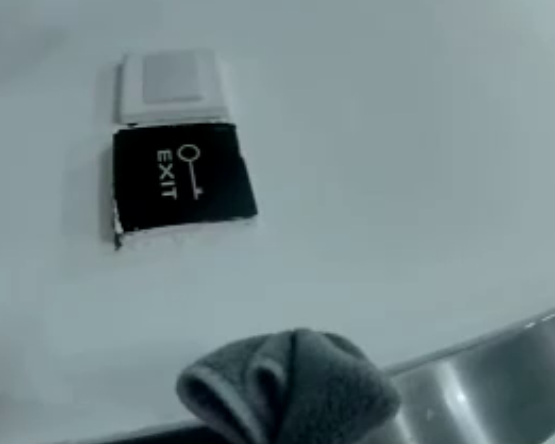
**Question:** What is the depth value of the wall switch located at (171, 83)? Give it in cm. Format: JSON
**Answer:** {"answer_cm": 26.2}

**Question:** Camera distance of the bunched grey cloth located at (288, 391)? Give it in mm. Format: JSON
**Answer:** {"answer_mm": 89}

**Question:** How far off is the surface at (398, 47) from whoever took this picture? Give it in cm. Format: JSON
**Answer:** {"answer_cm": 37.1}

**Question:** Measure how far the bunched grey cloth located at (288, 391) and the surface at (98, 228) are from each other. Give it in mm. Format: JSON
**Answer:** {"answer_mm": 166}

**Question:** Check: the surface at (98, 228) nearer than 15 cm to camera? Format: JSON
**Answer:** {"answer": false}

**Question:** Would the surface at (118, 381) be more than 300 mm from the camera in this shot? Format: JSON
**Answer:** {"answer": false}

